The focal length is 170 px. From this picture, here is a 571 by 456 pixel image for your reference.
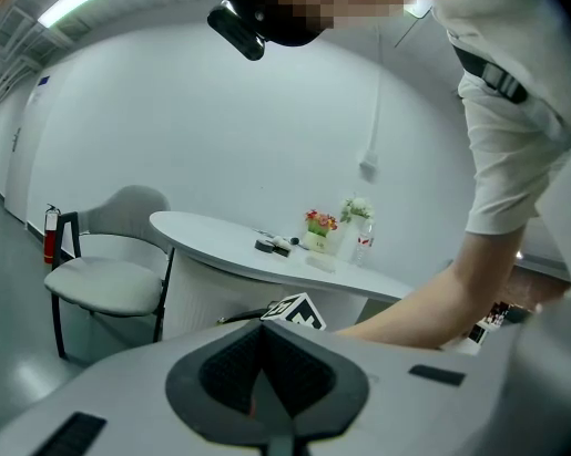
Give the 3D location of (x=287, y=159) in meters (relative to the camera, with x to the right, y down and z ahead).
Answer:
(0.017, -0.357, 0.850)

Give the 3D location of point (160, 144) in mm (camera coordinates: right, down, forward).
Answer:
(-676, -483, 719)

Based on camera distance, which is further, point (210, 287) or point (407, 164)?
point (407, 164)

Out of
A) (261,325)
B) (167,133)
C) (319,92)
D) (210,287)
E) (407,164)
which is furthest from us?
(407,164)

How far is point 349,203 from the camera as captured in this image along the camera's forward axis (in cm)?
85.3

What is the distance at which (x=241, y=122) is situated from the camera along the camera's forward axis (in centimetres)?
78.7

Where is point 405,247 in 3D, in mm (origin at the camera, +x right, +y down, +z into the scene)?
(820, 122, 1043)

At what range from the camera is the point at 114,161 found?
66.7 cm

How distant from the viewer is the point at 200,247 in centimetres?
23.9

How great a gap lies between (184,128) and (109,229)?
26.00 inches

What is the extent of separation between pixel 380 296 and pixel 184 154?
1.041m

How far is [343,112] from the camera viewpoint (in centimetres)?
87.2

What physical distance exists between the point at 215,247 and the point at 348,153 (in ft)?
3.008

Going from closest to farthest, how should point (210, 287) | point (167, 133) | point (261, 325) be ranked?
point (261, 325) < point (210, 287) < point (167, 133)

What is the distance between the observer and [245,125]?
2.603 feet

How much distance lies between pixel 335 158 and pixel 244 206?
0.561 metres

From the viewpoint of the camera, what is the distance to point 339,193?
916 mm

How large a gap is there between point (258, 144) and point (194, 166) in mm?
358

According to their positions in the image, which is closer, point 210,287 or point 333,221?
point 210,287

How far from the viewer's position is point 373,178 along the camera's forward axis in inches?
37.16

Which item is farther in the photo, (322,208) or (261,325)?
(322,208)

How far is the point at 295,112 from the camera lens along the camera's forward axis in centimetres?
82.9

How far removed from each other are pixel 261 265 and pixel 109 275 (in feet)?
2.150
